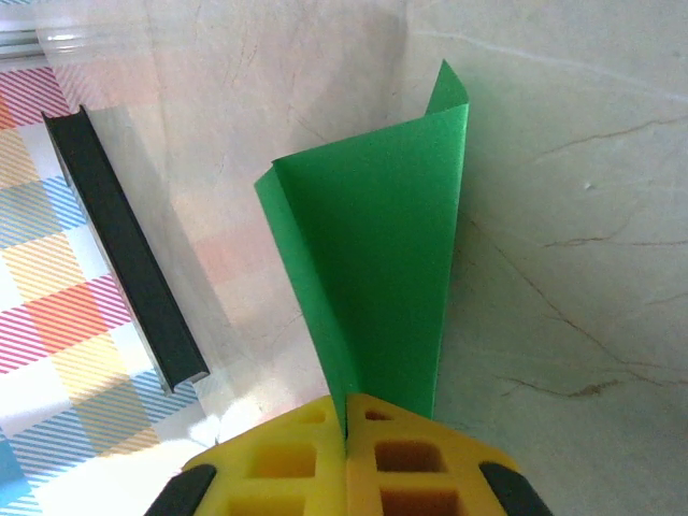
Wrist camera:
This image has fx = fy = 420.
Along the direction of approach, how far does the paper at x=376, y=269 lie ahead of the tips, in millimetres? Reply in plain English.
17 millimetres or so.

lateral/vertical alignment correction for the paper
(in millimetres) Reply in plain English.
You'd go 7 millimetres to the right and 28 millimetres up.

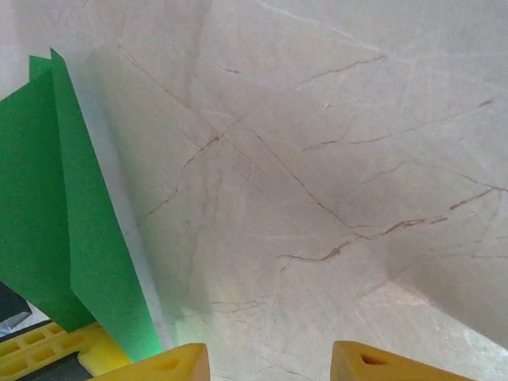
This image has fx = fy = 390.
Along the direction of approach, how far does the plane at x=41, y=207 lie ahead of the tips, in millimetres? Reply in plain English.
87 millimetres or so.

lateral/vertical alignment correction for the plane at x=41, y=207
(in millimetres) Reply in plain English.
You'd go 100 millimetres to the left and 2 millimetres up.

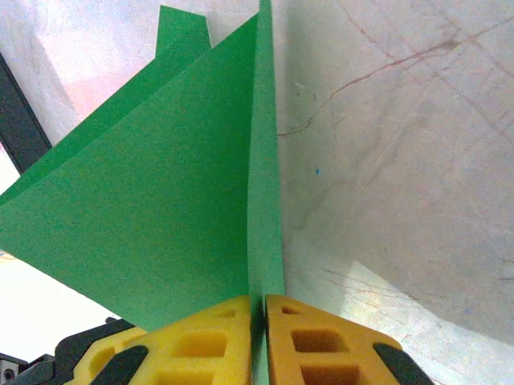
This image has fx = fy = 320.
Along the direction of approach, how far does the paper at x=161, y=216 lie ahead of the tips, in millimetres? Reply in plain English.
13 millimetres or so.

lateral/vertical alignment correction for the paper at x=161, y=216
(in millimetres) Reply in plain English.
You'd go 29 millimetres to the left and 25 millimetres up.

